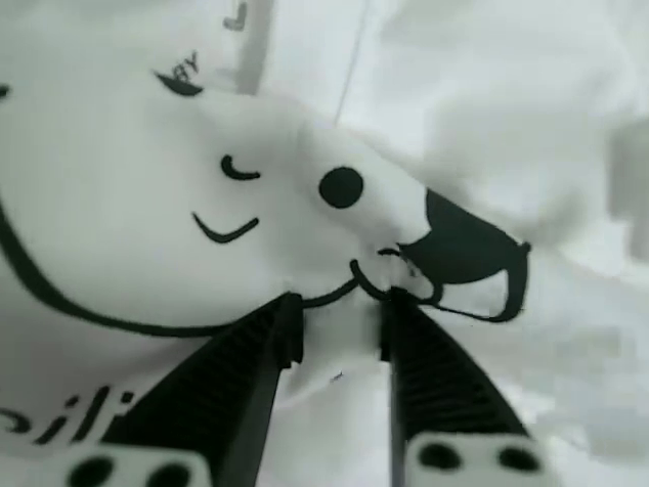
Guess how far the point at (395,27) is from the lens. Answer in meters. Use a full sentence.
The camera sees the point at (395,27) at a depth of 0.102 m.
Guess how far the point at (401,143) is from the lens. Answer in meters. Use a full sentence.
The camera sees the point at (401,143) at a depth of 0.114 m.
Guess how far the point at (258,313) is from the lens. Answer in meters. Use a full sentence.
The camera sees the point at (258,313) at a depth of 0.143 m.
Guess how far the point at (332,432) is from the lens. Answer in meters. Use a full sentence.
The camera sees the point at (332,432) at a depth of 0.167 m.
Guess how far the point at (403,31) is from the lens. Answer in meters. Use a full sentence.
The camera sees the point at (403,31) at a depth of 0.102 m.
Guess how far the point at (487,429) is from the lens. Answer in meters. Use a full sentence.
The camera sees the point at (487,429) at a depth of 0.099 m.
